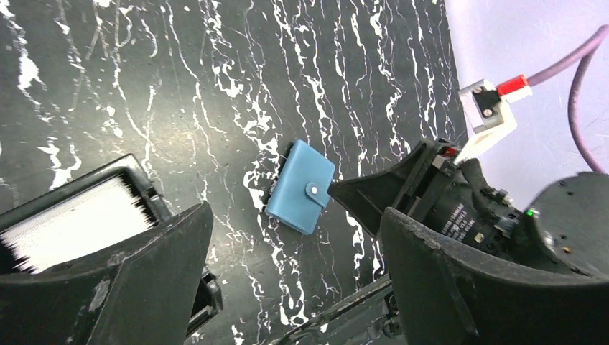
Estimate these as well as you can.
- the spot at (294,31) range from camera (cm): 43
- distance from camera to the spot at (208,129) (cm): 36
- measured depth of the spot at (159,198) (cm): 25
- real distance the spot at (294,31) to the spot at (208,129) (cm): 19
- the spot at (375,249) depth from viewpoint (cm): 50
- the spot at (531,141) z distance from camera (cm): 61
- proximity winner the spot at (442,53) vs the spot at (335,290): spot at (335,290)
